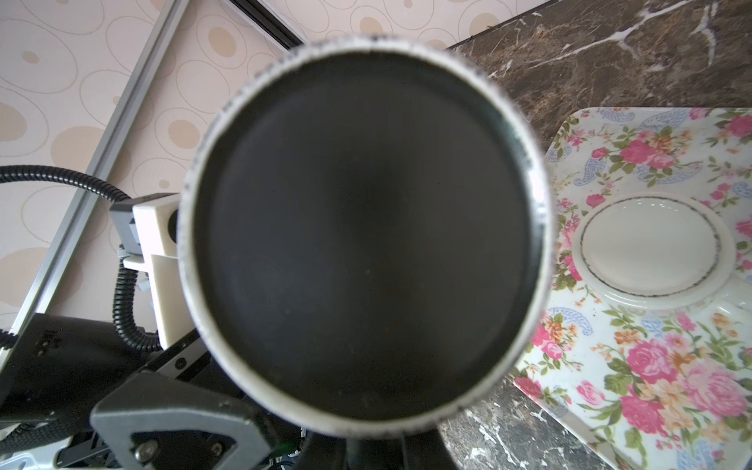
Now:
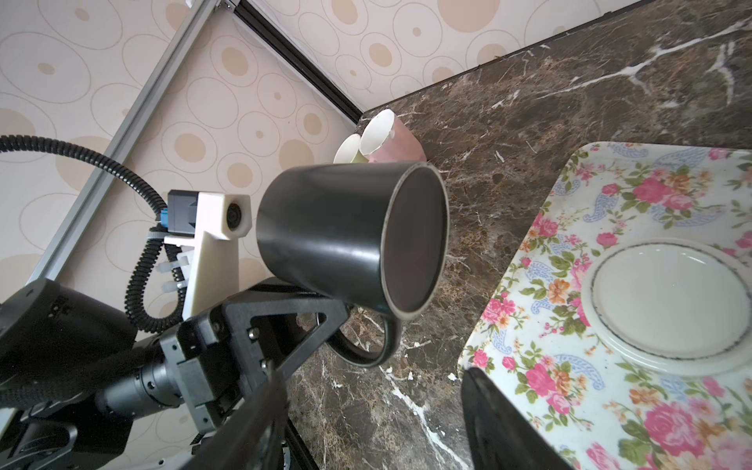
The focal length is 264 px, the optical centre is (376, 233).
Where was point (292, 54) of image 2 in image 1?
[281, 32]
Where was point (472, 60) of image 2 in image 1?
[464, 32]
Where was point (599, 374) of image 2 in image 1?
[588, 321]
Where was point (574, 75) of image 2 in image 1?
[565, 42]
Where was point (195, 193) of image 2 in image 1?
moved
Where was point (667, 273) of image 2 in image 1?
[647, 223]
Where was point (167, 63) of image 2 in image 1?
[154, 47]
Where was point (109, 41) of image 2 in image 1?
[91, 25]
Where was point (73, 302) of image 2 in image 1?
moved
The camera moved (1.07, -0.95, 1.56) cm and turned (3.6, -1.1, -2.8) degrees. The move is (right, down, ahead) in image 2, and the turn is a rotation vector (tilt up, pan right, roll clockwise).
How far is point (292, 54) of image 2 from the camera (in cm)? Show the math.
In image 1: (281, 32)
Lens distortion: small, but non-square pixels can throw off triangulation
Depth ≈ 68.7 cm
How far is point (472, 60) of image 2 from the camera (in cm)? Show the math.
In image 1: (464, 32)
Lens distortion: small, but non-square pixels can throw off triangulation
Depth ≈ 53.1 cm
